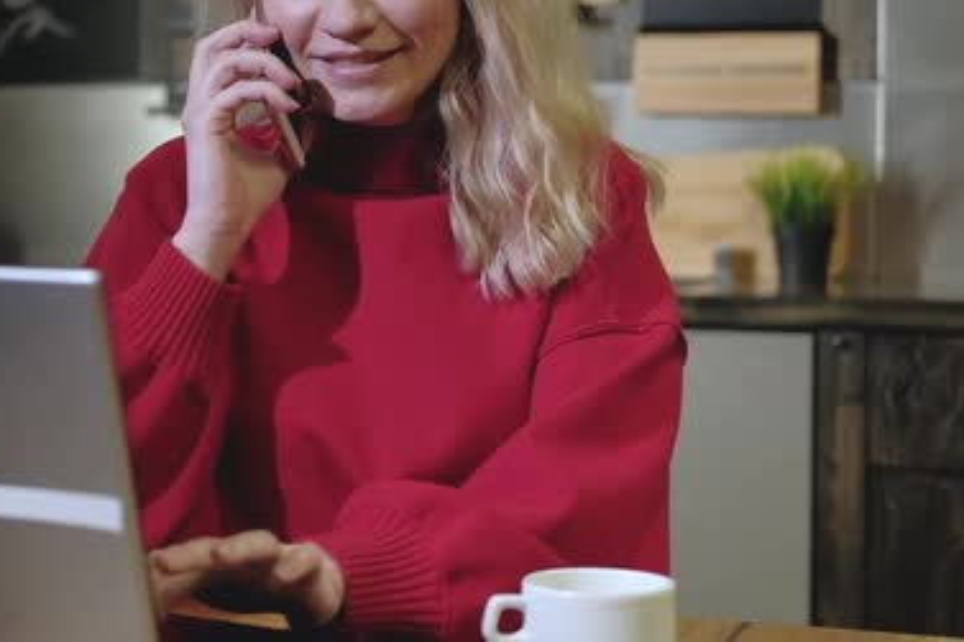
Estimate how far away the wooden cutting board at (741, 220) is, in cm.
347.5
